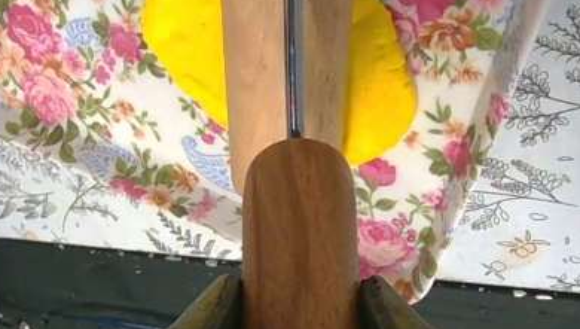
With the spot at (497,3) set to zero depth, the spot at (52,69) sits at 106mm.
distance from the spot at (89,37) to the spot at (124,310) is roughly 186mm
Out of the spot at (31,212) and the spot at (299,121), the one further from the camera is the spot at (31,212).
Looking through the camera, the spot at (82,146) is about 327mm away.
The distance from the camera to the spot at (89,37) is 289mm.
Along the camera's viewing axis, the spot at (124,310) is 402mm out.
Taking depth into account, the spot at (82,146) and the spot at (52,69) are 40mm apart.
